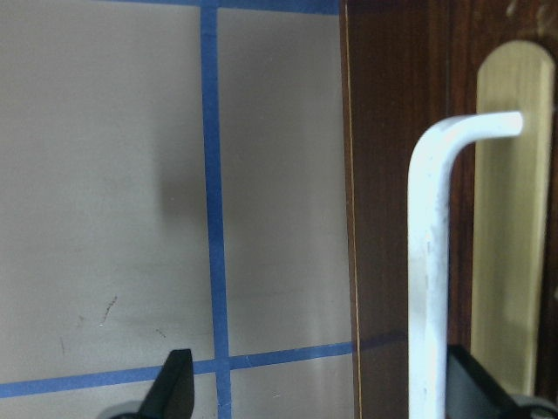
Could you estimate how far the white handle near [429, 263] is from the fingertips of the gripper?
around 2.5 inches
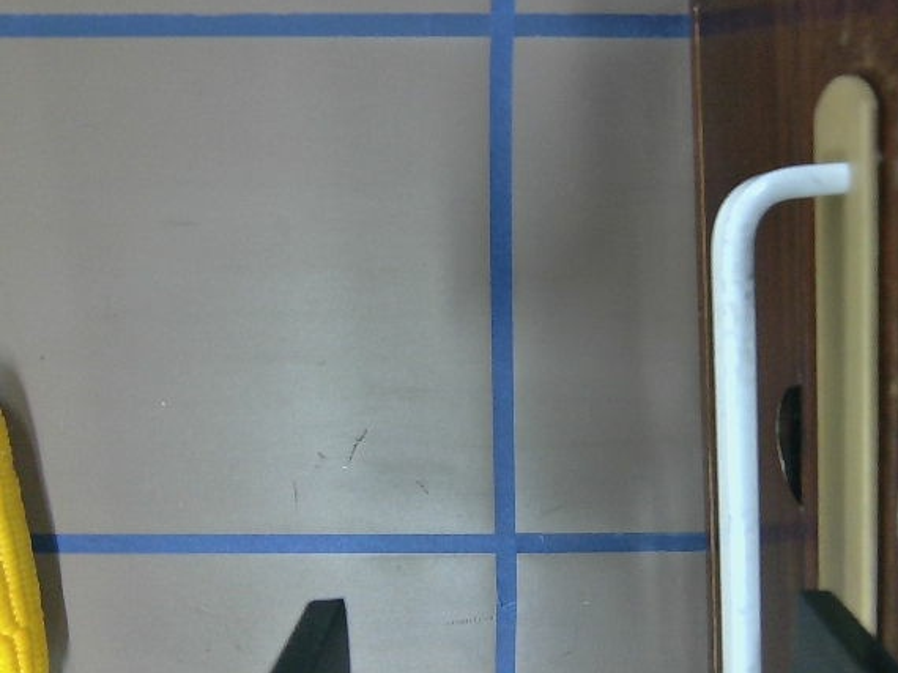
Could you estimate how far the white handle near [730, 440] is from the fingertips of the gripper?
around 2.5 inches
